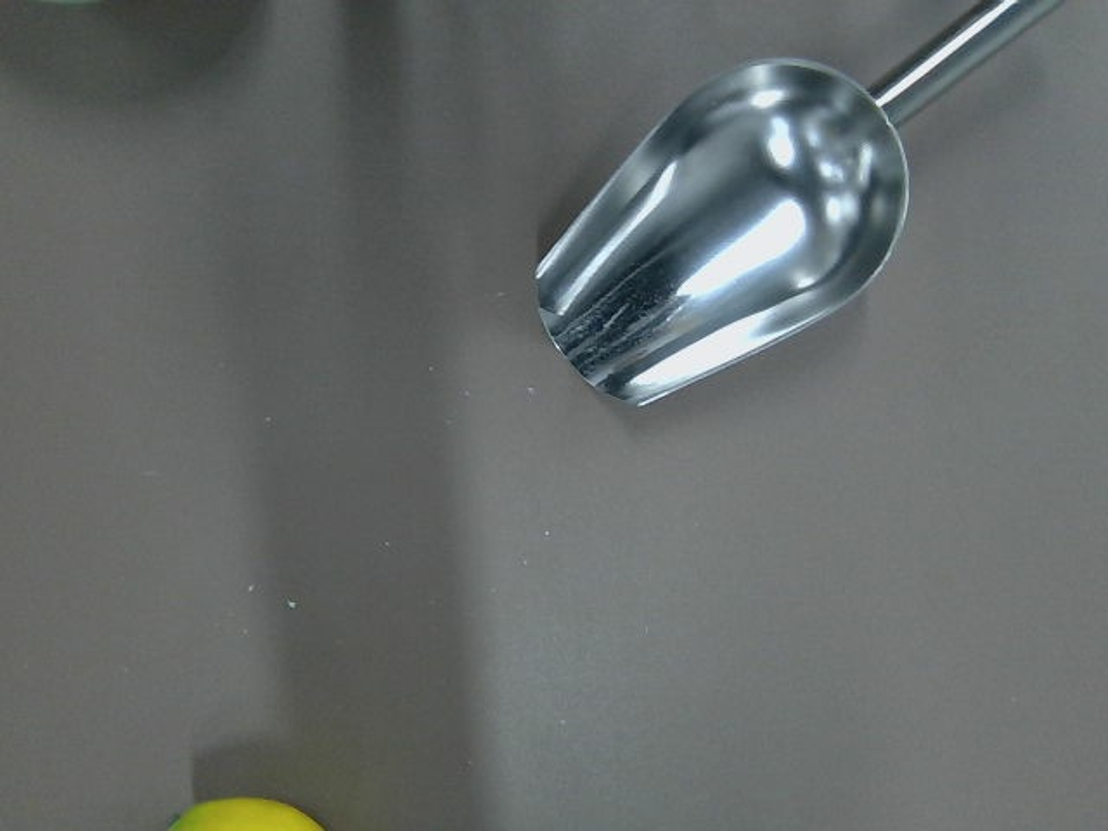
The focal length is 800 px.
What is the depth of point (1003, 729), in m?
0.354
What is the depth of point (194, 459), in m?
0.352
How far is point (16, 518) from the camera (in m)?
0.357
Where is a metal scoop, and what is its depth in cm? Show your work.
Location: (727, 224)
Opposite edges: (711, 80), (887, 256)
Span in pixels = sqrt((887 - 711)**2 + (256 - 80)**2) = 249 px
Physical span ~ 9.2 cm
Distance = focal length * physical span / span in pixels = 800 * 9.2 / 249 = 29.6 cm
